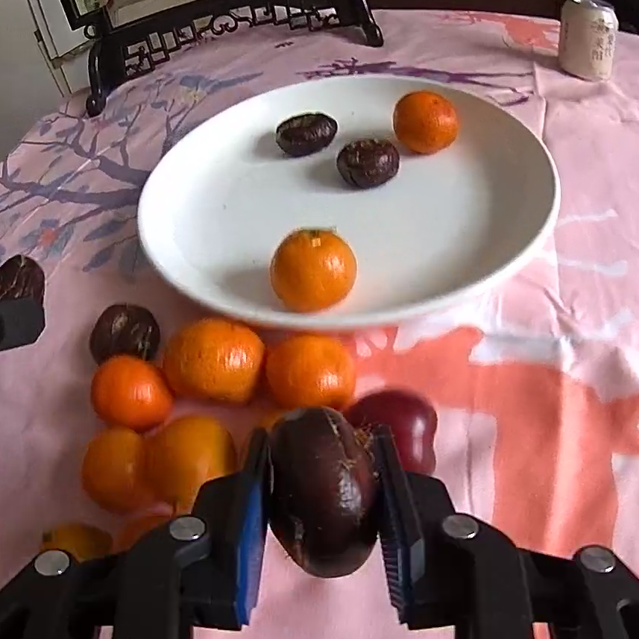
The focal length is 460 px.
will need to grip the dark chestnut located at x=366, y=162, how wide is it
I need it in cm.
3.9 cm.
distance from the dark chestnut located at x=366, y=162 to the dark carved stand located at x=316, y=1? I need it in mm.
403 mm.
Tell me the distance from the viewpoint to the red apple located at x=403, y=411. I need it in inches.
6.1 in.
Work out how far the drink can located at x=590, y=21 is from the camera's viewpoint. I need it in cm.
33.1 cm.
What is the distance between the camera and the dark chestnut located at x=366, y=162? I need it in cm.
26.7 cm.
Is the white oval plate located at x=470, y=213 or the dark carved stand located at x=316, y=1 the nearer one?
The white oval plate.
